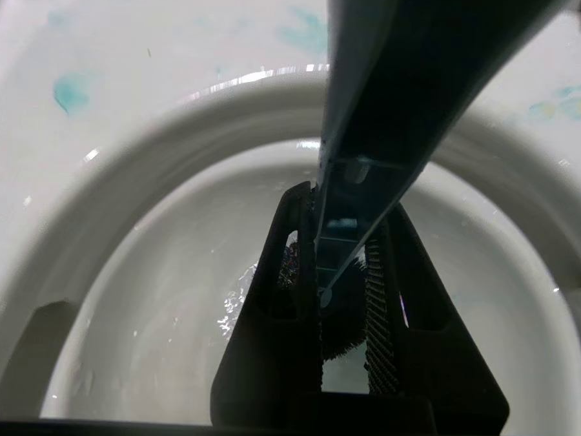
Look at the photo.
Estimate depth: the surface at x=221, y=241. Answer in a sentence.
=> Its depth is about 25.3 cm.
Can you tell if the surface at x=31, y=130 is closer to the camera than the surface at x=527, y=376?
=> yes
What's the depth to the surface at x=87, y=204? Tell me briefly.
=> Somewhere near 18.4 cm.
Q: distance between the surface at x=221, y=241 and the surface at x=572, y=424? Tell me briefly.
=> 21.2 cm or so.
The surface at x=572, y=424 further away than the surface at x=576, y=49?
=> yes
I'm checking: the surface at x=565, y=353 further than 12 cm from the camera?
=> yes
